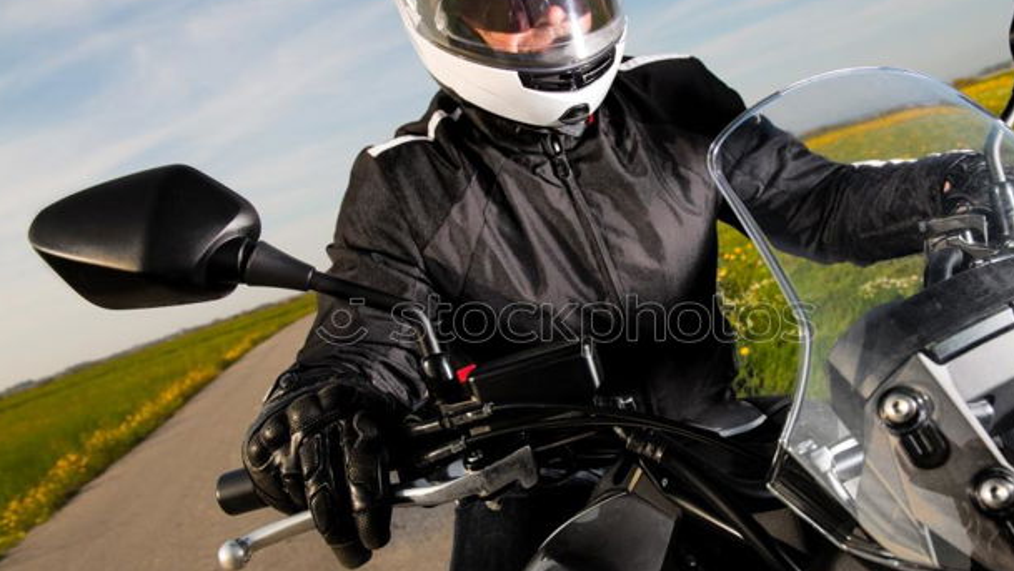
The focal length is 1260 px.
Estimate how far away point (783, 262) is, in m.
0.837
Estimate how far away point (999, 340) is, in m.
0.730
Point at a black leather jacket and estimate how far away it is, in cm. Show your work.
Location: (588, 233)
Opposite edges: (333, 268), (943, 178)
Apparent size = √((943 - 333)² + (268 - 178)²) = 617 px
Physical size ≈ 63.0 cm
Distance = focal length × physical size / apparent size = 1260 × 63.0 / 617 = 128.7 cm
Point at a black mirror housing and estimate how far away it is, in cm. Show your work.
Location: (149, 238)
Opposite edges: (34, 245), (258, 232)
Apparent size = √((258 - 34)² + (245 - 232)²) = 224 px
Physical size ≈ 14.4 cm
Distance = focal length × physical size / apparent size = 1260 × 14.4 / 224 = 81.0 cm
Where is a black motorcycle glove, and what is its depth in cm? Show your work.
Location: (327, 461)
Opposite edges: (293, 382), (370, 555)
Apparent size = √((370 - 293)² + (555 - 382)²) = 189 px
Physical size ≈ 13.1 cm
Distance = focal length × physical size / apparent size = 1260 × 13.1 / 189 = 87.3 cm
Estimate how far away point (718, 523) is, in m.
0.831
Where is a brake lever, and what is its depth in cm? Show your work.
Location: (403, 496)
Opposite edges: (220, 553), (536, 466)
Apparent size = √((536 - 220)² + (553 - 466)²) = 328 px
Physical size ≈ 22.4 cm
Distance = focal length × physical size / apparent size = 1260 × 22.4 / 328 = 86.0 cm
